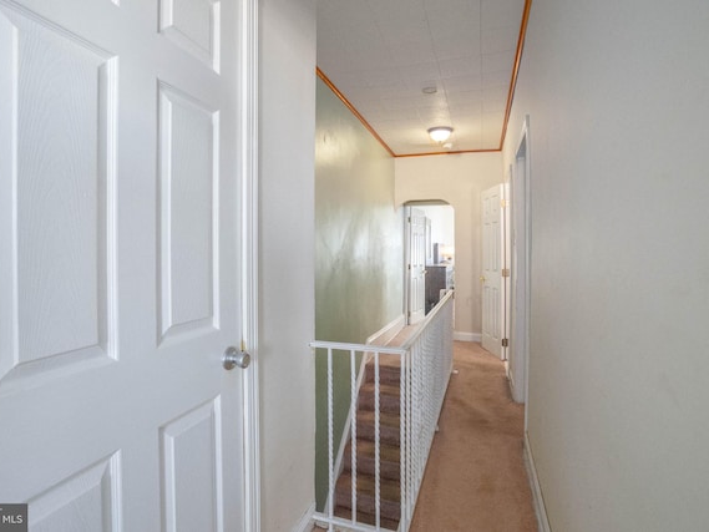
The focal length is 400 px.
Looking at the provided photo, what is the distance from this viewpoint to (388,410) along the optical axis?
4022mm

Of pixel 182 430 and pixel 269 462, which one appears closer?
pixel 182 430

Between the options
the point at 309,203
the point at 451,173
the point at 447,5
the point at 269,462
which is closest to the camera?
the point at 269,462

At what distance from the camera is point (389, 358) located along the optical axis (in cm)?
445

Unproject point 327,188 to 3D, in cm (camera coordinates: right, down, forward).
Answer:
(-24, -67, 348)

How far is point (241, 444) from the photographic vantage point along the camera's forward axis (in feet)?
4.29

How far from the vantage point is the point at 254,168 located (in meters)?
1.36

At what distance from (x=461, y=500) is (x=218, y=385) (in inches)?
63.5

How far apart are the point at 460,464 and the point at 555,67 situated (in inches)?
86.2

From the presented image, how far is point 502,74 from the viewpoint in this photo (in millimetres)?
3226

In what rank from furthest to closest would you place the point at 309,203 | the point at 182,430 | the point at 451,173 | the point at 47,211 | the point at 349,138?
the point at 451,173, the point at 349,138, the point at 309,203, the point at 182,430, the point at 47,211

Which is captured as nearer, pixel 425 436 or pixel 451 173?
pixel 425 436

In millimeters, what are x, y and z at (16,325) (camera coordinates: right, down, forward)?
(-572, 101, 664)

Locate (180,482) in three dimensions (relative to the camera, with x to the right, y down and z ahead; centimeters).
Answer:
(-45, 56, 103)

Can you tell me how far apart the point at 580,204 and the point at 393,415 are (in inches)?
127

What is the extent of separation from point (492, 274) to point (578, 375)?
3525 millimetres

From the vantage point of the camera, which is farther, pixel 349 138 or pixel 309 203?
pixel 349 138

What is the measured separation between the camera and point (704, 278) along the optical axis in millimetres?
599

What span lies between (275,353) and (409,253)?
5112mm

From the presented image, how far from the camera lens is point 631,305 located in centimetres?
86

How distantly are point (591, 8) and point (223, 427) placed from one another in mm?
1609

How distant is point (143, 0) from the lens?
0.90 metres

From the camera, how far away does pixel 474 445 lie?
2.73m
